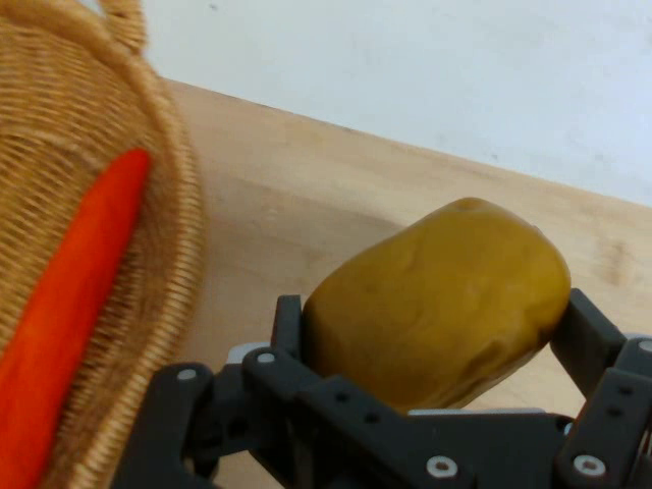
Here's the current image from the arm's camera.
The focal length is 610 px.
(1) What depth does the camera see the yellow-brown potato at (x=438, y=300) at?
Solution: 158 millimetres
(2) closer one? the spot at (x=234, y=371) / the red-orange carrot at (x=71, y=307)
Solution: the spot at (x=234, y=371)
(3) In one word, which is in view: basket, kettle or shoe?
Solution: Basket
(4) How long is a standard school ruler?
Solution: About 30 centimetres.
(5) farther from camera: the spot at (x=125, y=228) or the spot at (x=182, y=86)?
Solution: the spot at (x=182, y=86)
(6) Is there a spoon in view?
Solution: No, there isn't.
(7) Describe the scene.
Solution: A black gripper holds a yellow-brown, potato-like object above a light wooden surface. On the left is a woven basket with a long red-orange object that looks like a carrot inside. A plain whitish surface lies beyond the wood.
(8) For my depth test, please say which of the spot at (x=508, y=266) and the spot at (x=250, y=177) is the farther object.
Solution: the spot at (x=250, y=177)
